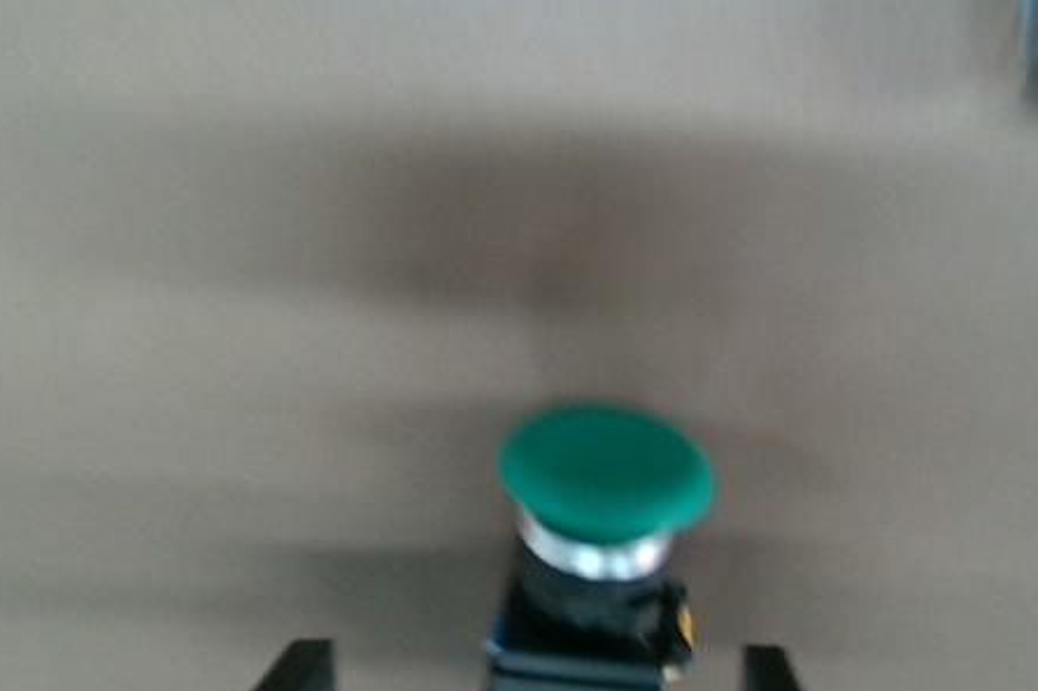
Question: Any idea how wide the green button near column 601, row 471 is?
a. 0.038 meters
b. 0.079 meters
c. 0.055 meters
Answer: a. 0.038 meters

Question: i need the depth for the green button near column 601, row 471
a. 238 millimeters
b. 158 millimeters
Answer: b. 158 millimeters

